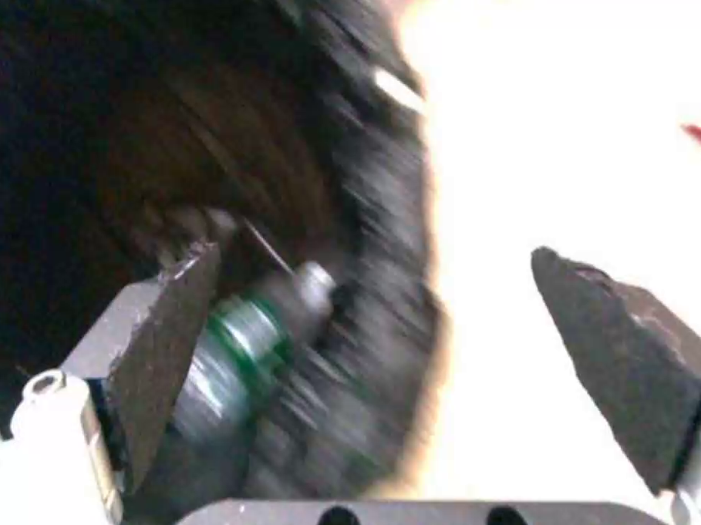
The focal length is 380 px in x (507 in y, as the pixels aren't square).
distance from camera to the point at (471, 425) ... 386 mm
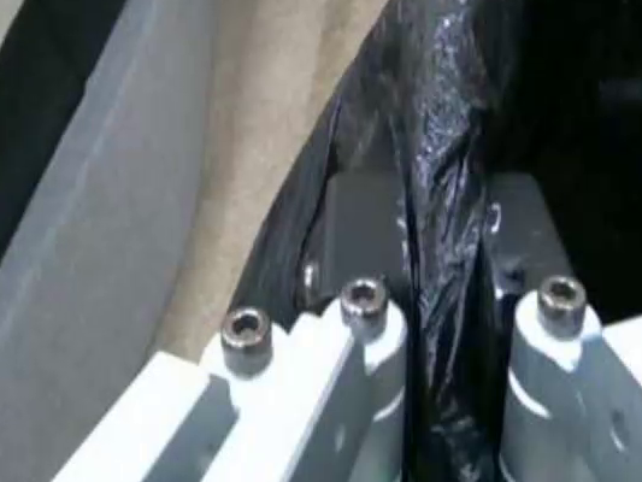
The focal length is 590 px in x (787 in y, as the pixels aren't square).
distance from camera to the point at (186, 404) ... 82 mm
